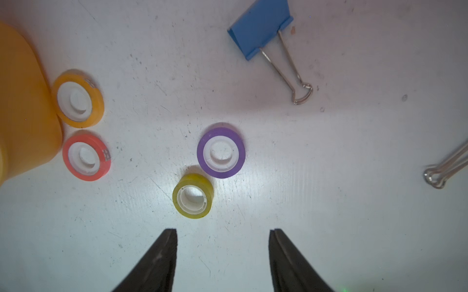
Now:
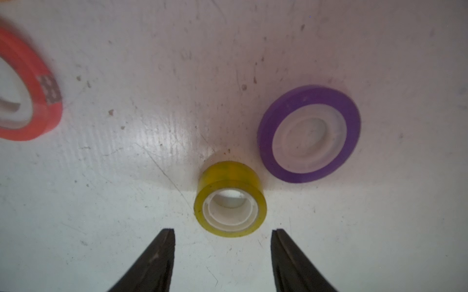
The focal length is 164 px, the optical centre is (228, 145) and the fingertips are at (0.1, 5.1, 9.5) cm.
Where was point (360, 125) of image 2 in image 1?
[245, 141]
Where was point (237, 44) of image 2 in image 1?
[177, 120]
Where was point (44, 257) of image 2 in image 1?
[98, 262]
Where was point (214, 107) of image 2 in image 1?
[175, 147]
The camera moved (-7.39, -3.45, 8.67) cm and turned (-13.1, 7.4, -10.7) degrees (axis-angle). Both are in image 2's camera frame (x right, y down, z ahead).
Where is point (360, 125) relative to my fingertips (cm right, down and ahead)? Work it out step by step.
In image 1: (245, 141)
Lens distortion: small
Corrected for the turn = (245, 141) rotated by (13.1, -7.4, 10.7) degrees = (228, 104)
Shift in x = 228 - 360 = -132 px
Pixels from centre = 228 - 228 = 0 px
Depth = (focal length · move right - pixels from centre · move ahead) / shift = (164 · (-7.39) - 0 · 8.67) / (-132) = (-1211.96 - 0) / (-132) = -1211.96 / (-132) = 9.2 cm
Right of the camera = (x - centre x) · depth / focal length = (360 - 228) · 9.2 / 164 = 7.4 cm
Down from the camera = (y - centre y) · depth / focal length = (125 - 145) · 9.2 / 164 = -1.1 cm
Offset = (right, down, depth) - fingertips = (7.4, -1.1, 9.2) - (0.1, 5.1, 9.5) = (7.3, -6.2, -0.3) cm
Is that point where the fingertips would close? no
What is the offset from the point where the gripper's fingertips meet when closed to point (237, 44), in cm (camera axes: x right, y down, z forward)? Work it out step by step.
In image 1: (177, 120)
Lens distortion: small
Corrected for the turn = (177, 120) rotated by (13.1, -7.4, 10.7) degrees = (158, 65)
Shift in x = 158 - 237 = -79 px
Pixels from centre = 158 - 228 = -70 px
Depth = (focal length · move right - pixels from centre · move ahead) / shift = (164 · (-7.39) - (-70) · 8.67) / (-79) = (-1211.96 - (-606.9)) / (-79) = -605.06 / (-79) = 7.7 cm
Right of the camera ≈ 0.4 cm
Down from the camera ≈ -4.4 cm
Offset = (right, down, depth) - fingertips = (0.4, -4.4, 7.7) - (0.1, 5.1, 9.5) = (0.3, -9.5, -1.8) cm
Is that point where the fingertips would close? no
